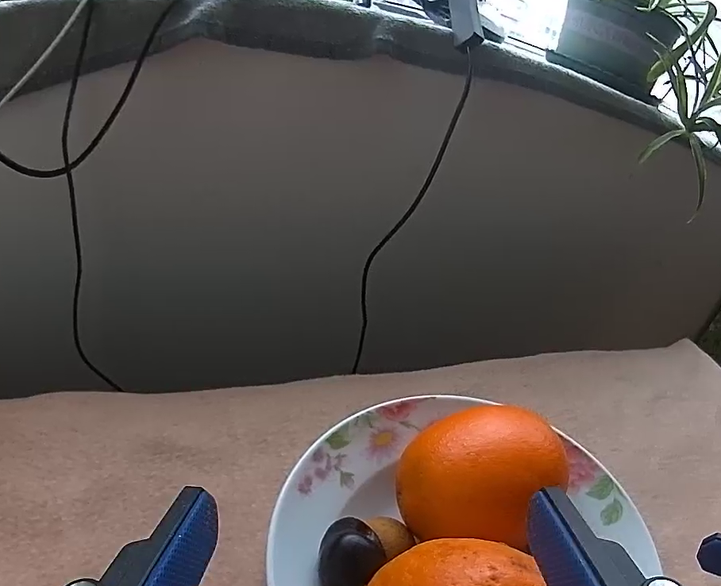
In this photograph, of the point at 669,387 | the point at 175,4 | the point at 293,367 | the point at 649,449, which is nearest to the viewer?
the point at 175,4

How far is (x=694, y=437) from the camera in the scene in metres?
0.30

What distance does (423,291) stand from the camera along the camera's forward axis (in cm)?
44.1

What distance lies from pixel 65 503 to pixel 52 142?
0.22m

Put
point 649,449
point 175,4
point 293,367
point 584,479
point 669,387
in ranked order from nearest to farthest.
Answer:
1. point 584,479
2. point 175,4
3. point 649,449
4. point 669,387
5. point 293,367

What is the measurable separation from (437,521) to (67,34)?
0.33 meters

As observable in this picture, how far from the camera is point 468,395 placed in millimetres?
285

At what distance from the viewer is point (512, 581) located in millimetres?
113

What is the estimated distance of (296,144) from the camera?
32.6cm

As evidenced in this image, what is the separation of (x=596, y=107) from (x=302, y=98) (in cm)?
26.6

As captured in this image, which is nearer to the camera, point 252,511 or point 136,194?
point 252,511

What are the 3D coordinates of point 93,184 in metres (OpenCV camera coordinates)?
(-0.178, -0.078, 0.288)

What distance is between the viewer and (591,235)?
0.48m

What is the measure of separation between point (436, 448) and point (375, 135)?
0.24 m

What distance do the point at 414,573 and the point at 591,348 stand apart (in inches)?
22.27

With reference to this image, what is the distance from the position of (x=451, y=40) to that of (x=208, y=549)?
34.5 cm

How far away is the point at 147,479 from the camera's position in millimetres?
194

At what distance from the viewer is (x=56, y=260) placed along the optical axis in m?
0.30

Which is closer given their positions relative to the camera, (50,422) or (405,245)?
(50,422)

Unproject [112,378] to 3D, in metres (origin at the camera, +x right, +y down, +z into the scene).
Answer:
(-0.214, 0.067, 0.377)

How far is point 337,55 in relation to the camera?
0.985ft

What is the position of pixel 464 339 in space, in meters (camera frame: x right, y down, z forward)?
(0.109, 0.047, 0.501)
